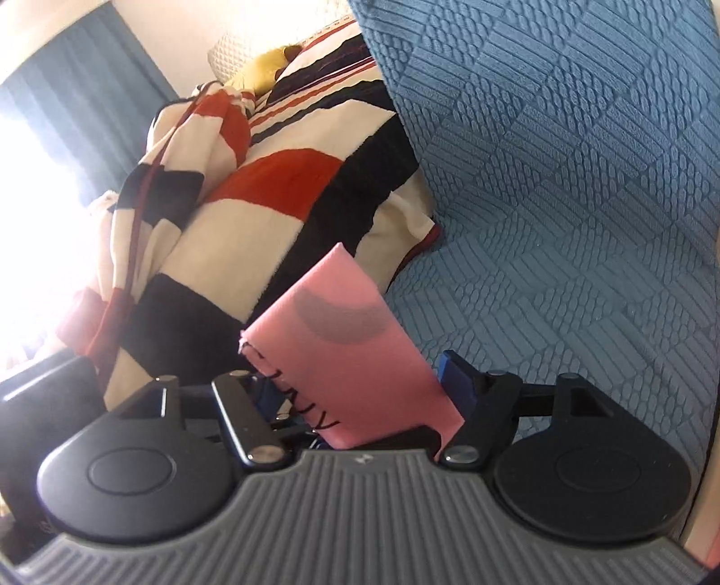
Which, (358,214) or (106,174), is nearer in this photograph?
(358,214)

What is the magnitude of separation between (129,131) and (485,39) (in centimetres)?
308.2

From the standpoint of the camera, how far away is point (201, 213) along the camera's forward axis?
0.363 m

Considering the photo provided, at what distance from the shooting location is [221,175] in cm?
43.7

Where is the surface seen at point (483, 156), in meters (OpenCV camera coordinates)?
(0.122, -0.124, 0.316)

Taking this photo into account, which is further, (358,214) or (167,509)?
(358,214)

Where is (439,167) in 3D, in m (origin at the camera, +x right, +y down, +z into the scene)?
(0.082, -0.121, 0.354)

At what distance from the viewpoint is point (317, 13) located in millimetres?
1126

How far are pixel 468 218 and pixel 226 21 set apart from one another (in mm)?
2088

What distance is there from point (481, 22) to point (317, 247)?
26.6cm

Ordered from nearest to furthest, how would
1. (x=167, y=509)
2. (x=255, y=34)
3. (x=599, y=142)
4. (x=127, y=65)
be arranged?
(x=167, y=509) → (x=599, y=142) → (x=255, y=34) → (x=127, y=65)

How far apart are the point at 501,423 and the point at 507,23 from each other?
0.967 ft

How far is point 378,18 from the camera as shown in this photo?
0.852 feet

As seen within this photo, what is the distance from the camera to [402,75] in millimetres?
300

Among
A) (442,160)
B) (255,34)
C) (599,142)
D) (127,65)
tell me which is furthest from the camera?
(127,65)

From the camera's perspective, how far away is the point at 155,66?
7.044ft

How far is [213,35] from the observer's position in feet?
5.276

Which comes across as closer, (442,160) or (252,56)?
(442,160)

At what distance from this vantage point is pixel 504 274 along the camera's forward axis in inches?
12.27

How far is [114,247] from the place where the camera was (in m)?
0.290

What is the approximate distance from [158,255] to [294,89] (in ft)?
2.638

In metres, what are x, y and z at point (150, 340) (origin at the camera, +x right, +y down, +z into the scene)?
(-0.200, 0.059, 0.261)

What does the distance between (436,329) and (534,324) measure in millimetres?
92
